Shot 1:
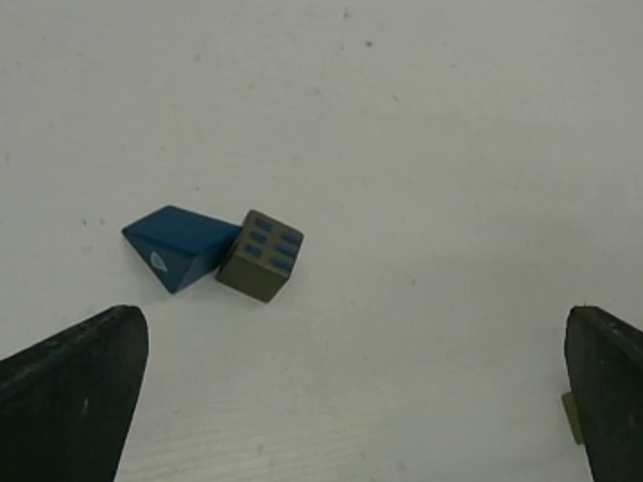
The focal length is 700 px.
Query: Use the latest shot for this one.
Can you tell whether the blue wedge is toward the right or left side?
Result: Left.
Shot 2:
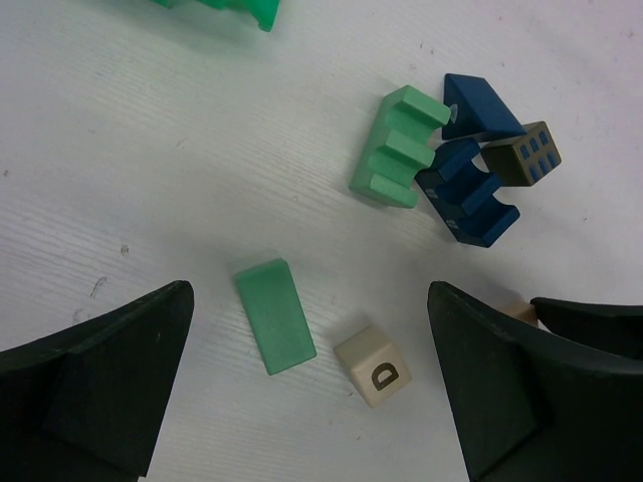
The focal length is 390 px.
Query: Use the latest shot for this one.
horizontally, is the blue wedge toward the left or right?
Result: Right.
